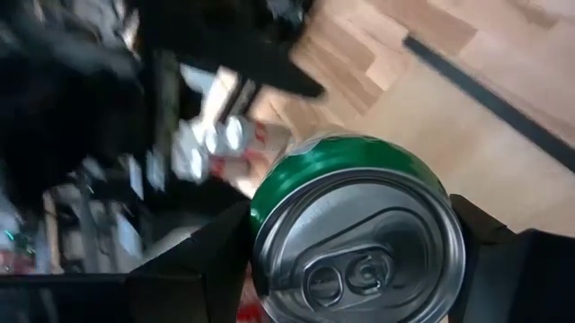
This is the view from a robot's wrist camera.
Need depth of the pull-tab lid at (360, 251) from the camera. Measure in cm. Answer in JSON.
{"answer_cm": 7.4}
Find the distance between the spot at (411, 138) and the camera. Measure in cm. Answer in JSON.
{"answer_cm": 28.4}
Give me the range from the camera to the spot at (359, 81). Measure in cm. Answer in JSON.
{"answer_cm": 49.5}
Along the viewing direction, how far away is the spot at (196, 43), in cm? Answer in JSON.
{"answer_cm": 12.3}
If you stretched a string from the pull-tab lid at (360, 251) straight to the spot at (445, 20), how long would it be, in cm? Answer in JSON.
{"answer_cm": 44.7}
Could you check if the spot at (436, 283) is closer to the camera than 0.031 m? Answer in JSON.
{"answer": false}
